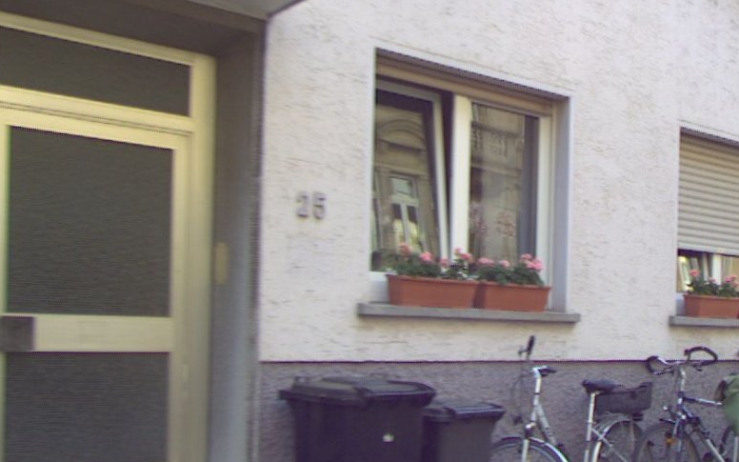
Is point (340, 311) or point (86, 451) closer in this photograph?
point (86, 451)

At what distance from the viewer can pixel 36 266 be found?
4615 mm

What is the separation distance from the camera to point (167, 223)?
16.4 feet

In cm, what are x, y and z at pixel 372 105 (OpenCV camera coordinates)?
(3, -67, 544)

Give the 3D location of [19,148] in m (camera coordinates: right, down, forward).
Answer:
(-1.58, -0.35, 4.59)

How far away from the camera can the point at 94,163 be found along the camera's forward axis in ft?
15.8

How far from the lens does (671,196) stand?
692 cm

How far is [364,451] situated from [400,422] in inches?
10.5

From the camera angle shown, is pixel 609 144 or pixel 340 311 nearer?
pixel 340 311

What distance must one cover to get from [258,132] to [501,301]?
6.12ft

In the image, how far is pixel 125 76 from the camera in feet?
16.3

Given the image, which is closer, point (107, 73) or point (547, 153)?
point (107, 73)

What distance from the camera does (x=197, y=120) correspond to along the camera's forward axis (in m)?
5.10

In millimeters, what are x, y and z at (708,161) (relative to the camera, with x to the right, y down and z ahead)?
(2738, -548, 7487)

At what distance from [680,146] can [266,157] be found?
3.54 meters

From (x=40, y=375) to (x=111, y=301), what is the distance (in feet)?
1.54

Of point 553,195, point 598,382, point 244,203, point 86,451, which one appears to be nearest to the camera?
point 86,451

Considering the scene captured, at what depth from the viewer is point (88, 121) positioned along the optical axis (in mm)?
4823

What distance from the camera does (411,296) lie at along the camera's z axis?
17.9 ft

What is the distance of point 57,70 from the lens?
15.6 feet

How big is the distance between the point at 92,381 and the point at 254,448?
2.75 feet

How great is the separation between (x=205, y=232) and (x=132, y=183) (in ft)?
1.46

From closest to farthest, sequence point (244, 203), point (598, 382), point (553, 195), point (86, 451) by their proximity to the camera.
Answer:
point (86, 451), point (244, 203), point (598, 382), point (553, 195)
